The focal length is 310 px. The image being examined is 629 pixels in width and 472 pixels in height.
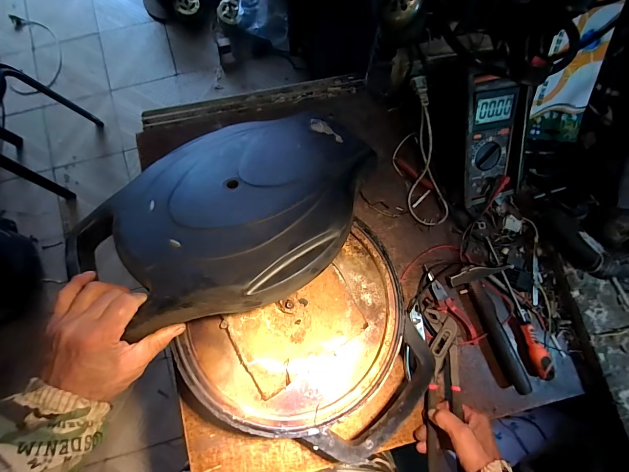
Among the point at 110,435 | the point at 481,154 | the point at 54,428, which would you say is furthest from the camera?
the point at 110,435

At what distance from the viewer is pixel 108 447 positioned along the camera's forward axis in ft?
3.705

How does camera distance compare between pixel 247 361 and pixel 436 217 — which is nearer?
pixel 247 361

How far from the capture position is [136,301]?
12.75 inches

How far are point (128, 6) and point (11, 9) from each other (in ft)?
1.465

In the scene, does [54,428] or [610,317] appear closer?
[54,428]

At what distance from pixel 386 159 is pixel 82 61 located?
1498 millimetres

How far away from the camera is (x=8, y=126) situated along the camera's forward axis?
48.92 inches

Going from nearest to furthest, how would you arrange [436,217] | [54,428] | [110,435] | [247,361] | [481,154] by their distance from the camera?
[54,428], [247,361], [481,154], [436,217], [110,435]

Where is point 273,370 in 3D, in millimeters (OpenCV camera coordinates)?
(-51, 168, 390)

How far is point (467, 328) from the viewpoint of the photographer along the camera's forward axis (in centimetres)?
50.5

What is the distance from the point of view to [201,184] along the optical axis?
0.414m

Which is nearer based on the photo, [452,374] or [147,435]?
[452,374]

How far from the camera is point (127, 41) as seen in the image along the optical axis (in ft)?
4.476

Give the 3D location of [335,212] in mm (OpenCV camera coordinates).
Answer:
(26, -28, 379)

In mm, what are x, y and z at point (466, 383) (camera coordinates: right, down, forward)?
(248, 240, 508)

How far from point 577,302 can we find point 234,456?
588 millimetres

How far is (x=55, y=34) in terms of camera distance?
132.4cm

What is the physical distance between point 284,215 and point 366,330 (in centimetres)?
19.2

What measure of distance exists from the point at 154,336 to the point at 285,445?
280 mm

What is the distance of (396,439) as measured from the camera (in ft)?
1.604

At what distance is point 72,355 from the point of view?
287 mm

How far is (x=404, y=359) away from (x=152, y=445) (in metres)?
1.176
